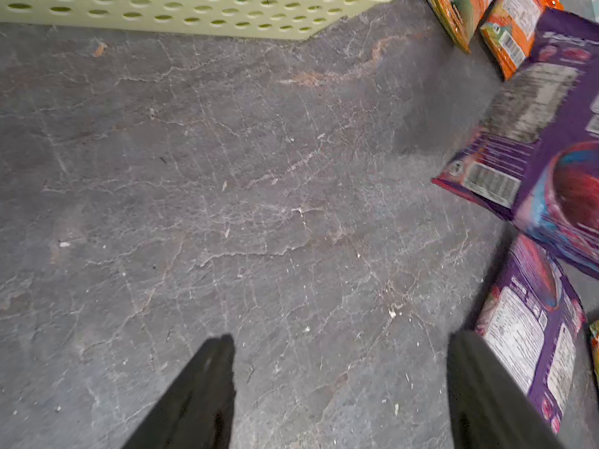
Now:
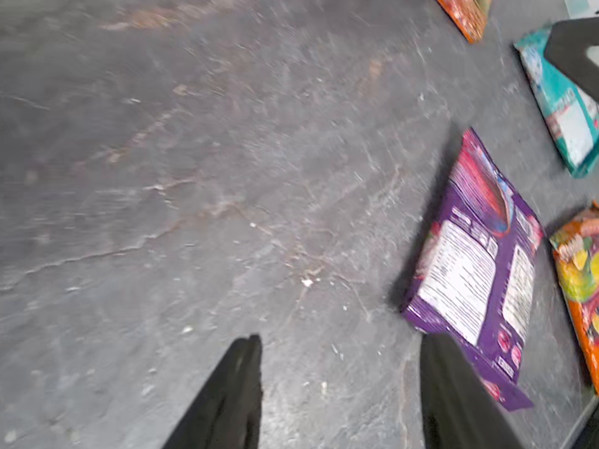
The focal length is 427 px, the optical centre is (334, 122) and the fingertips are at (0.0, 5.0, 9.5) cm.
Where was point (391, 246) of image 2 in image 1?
[457, 299]
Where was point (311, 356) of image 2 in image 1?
[390, 378]
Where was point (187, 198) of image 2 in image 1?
[317, 223]
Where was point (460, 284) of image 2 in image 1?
[514, 346]
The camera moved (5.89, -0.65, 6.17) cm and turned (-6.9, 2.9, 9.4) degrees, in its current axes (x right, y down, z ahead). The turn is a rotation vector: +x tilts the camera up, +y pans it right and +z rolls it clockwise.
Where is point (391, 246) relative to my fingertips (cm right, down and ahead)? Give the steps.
In image 1: (457, 299)
Lens distortion: small
Corrected for the turn = (457, 299) rotated by (6.9, -2.9, -9.4) degrees = (451, 220)
Disparity in x = 451 - 391 = 60 px
Pixels from centre = 451 - 334 = 117 px
Depth = (focal length * move right - pixels from centre * move ahead) / disparity = (427 * 5.89 - 117 * 6.17) / 60 = (2515.03 - 721.89) / 60 = 1793.14 / 60 = 29.9 cm
Right of the camera ≈ 4.0 cm
Down from the camera ≈ 8.2 cm
Offset = (right, down, depth) - fingertips = (4.0, 8.2, 29.9) - (0.0, 5.0, 9.5) = (4.0, 3.2, 20.4) cm
Is that point where the fingertips would close? no
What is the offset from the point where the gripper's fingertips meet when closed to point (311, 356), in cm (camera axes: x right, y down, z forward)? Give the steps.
In image 1: (390, 378)
Lens distortion: small
Corrected for the turn = (390, 378) rotated by (6.9, -2.9, -9.4) degrees = (400, 301)
Disparity in x = 400 - 311 = 89 px
Pixels from centre = 400 - 334 = 66 px
Depth = (focal length * move right - pixels from centre * move ahead) / disparity = (427 * 5.89 - 66 * 6.17) / 89 = (2515.03 - 407.22) / 89 = 2107.81 / 89 = 23.7 cm
Right of the camera ≈ -1.3 cm
Down from the camera ≈ 12.2 cm
Offset = (right, down, depth) - fingertips = (-1.3, 12.2, 23.7) - (0.0, 5.0, 9.5) = (-1.3, 7.2, 14.2) cm
Is that point where the fingertips would close? no
